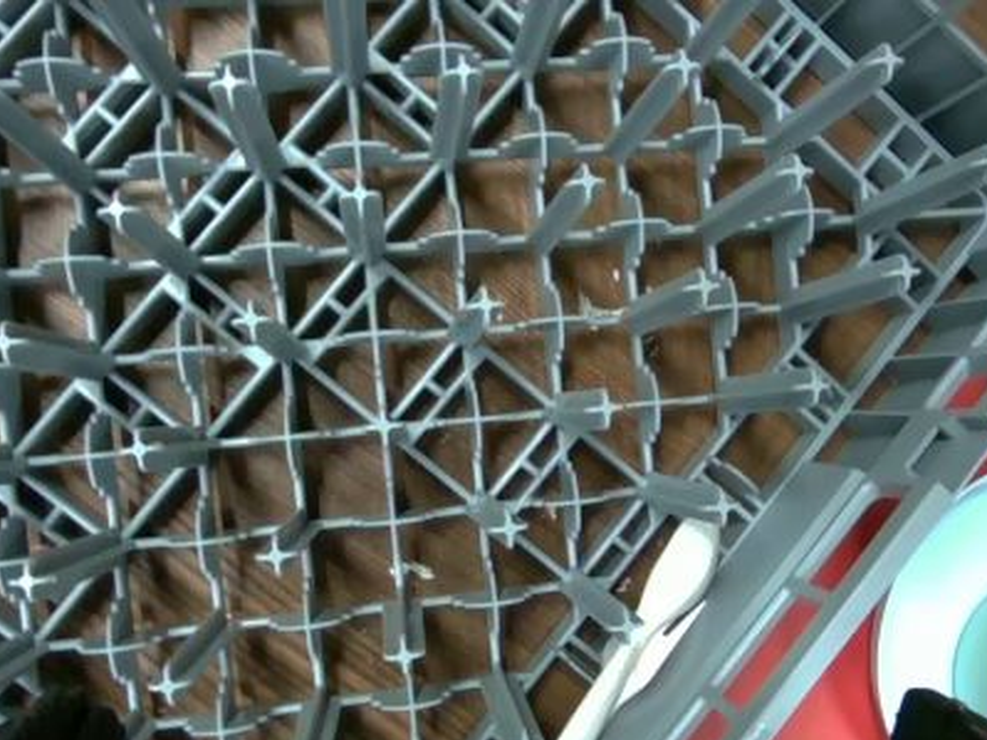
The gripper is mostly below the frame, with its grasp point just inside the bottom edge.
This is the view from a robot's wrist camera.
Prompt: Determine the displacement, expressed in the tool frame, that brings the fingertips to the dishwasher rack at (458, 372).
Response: left 2.1 cm, then down 5.0 cm, then forward 25.1 cm

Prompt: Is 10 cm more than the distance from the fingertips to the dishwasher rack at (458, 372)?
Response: no

